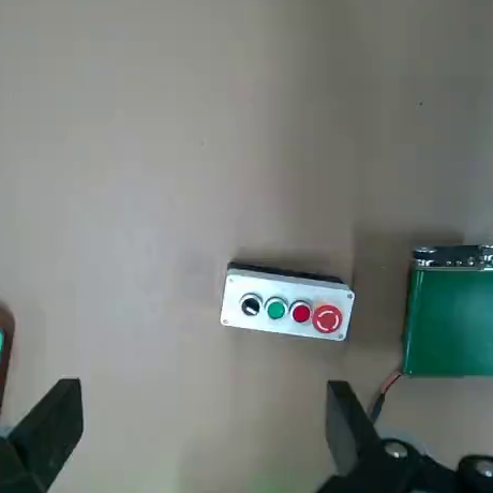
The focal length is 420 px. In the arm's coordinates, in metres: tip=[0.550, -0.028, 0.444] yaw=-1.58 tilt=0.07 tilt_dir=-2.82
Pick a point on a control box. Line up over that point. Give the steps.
Control box: pixel (287, 309)
Where the gripper would land: (221, 228)
Offset right in the image ~ 0.087 m
Offset up in the image ~ -0.099 m
Image right, in the arm's axes = (cos(yaw), sin(yaw)) = (cos(-1.58), sin(-1.58)) = (-0.009, -1.000)
Image up, in the arm's axes = (-sin(yaw), cos(yaw)) = (1.000, -0.009)
Move = offset right * image right + offset up * image up = 0.087 * (-0.009, -1.000) + (-0.099) * (1.000, -0.009) = (-0.100, -0.086) m
Goal = tip + move = (0.550, -0.028) + (-0.100, -0.086) = (0.450, -0.114) m
Length of the move = sqrt((-0.100)**2 + (-0.086)**2) = 0.132 m
Already lined up (within 0.02 m)? 0.132 >= 0.02, so no
